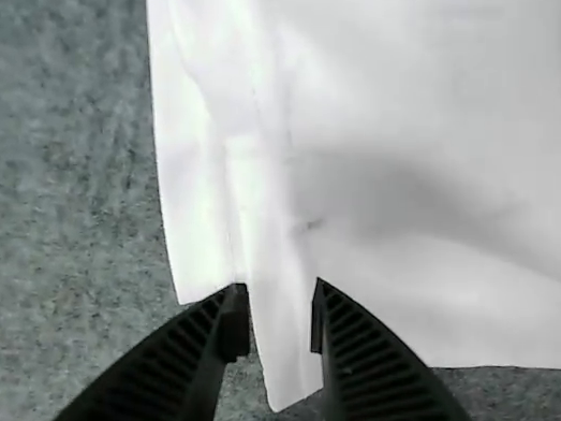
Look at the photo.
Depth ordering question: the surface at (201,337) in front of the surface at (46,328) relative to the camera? Yes.
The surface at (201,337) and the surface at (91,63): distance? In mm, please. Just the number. 79
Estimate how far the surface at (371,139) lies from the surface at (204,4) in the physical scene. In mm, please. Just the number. 58
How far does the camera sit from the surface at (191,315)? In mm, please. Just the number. 116
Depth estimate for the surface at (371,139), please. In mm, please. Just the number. 142
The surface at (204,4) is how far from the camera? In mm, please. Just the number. 125
